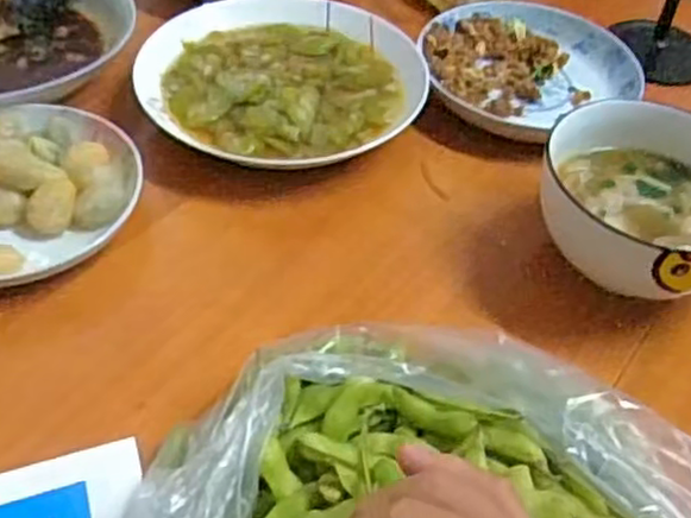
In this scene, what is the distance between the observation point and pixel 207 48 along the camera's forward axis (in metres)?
0.627

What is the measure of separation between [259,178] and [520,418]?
262 mm

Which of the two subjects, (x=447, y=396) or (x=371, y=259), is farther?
(x=371, y=259)

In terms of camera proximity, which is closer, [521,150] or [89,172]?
[89,172]

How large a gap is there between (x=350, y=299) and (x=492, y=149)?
0.533ft

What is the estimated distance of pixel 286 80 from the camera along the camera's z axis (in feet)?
1.974

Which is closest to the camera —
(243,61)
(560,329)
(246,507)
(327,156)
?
(246,507)

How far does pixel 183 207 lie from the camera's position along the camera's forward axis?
53.0cm

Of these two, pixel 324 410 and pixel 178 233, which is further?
pixel 178 233

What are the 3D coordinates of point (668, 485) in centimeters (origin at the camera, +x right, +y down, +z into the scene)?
(14.0, 9.7, 34.7)

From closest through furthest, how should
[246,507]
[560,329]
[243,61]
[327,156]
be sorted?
[246,507]
[560,329]
[327,156]
[243,61]

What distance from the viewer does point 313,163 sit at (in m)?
0.548

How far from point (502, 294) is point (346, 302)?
0.097m

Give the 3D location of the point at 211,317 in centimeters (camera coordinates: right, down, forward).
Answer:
(-7.7, 3.3, 48.7)

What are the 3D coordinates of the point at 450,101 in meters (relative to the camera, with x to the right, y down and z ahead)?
(0.079, -0.118, 0.595)

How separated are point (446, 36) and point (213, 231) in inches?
10.59

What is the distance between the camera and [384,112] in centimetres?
57.7

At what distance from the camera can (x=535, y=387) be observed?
0.382 m

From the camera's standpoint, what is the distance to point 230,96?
1.917ft

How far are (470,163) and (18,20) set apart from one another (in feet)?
1.178

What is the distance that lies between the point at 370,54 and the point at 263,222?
7.36 inches

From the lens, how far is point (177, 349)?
0.470 meters

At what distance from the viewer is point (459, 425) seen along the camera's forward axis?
364 mm
